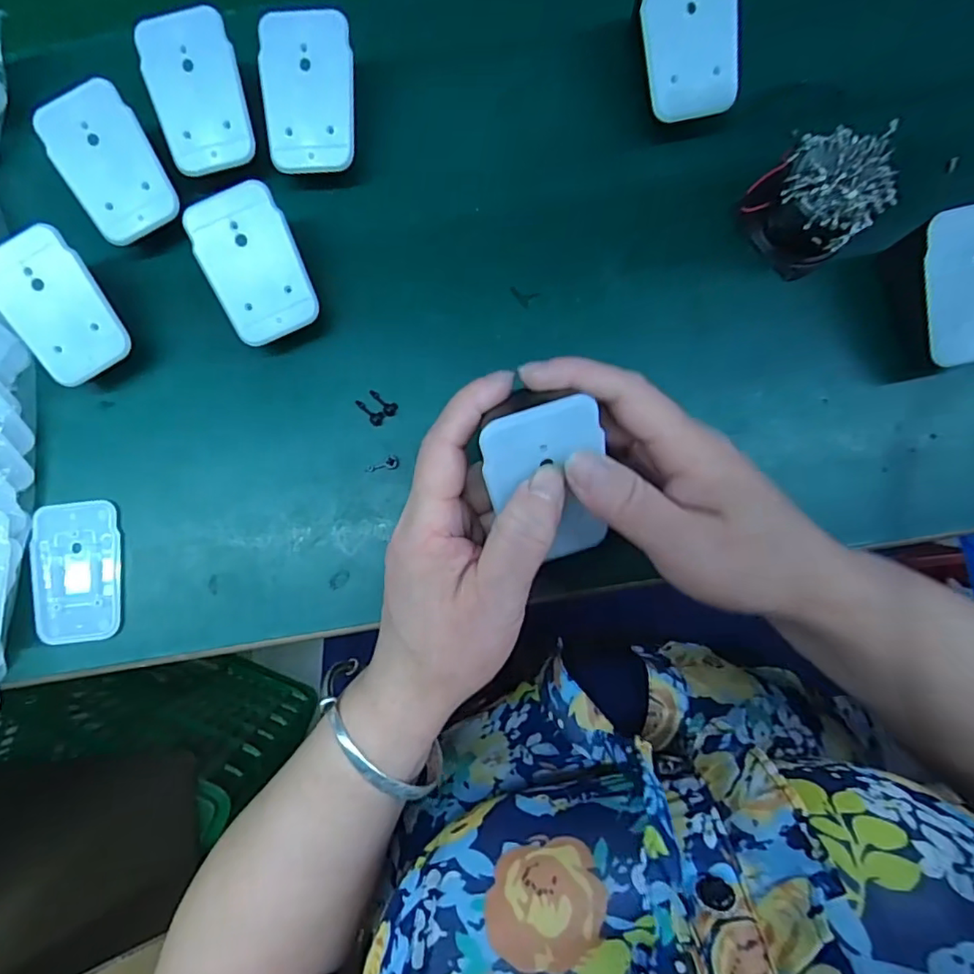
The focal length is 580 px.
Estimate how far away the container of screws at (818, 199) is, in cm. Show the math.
Opposite edges: (751, 242), (898, 124)
Real size ≈ 9.2 cm
Apparent size = √((898 − 751)² + (242 − 124)²) = 189 px
Distance from the camera = focal length × real size ÷ apparent size = 580 × 9.2 ÷ 189 = 28.2 cm
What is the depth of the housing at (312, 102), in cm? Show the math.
Opposite edges: (303, 10), (311, 173)
Real size ≈ 8.1 cm
Apparent size = √((311 − 303)² + (173 − 10)²) = 163 px
Distance from the camera = focal length × real size ÷ apparent size = 580 × 8.1 ÷ 163 = 28.8 cm
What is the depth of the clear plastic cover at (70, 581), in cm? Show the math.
Opposite edges: (72, 502), (83, 642)
Real size ≈ 7.2 cm
Apparent size = √((83 − 72)² + (642 − 502)²) = 140 px
Distance from the camera = focal length × real size ÷ apparent size = 580 × 7.2 ÷ 140 = 29.8 cm
